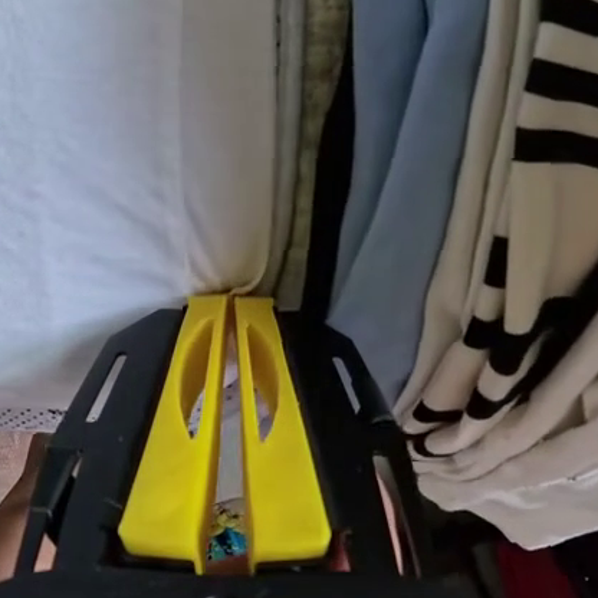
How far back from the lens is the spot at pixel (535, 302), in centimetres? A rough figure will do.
13 cm.

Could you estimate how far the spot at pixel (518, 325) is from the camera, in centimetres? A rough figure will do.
13 cm.

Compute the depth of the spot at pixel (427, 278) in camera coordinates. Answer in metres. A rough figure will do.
0.16 m.

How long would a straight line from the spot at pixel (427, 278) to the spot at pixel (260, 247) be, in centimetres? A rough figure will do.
7 cm.

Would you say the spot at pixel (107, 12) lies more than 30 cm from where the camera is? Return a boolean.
False

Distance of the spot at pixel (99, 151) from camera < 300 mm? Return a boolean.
True

